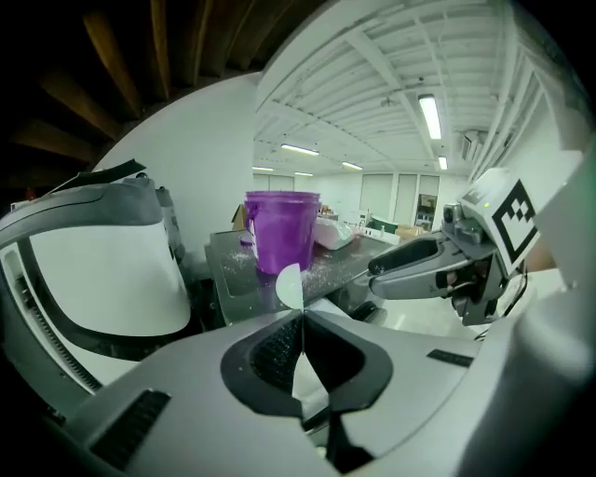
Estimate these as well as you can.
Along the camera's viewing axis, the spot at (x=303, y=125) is 243 cm out.
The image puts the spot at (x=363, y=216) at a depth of 542 cm.
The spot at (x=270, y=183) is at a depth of 513 cm.
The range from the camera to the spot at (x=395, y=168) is 421 cm.
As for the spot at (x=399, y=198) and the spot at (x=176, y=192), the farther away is the spot at (x=399, y=198).
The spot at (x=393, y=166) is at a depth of 407 cm.
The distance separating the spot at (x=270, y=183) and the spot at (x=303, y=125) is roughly 296 cm.
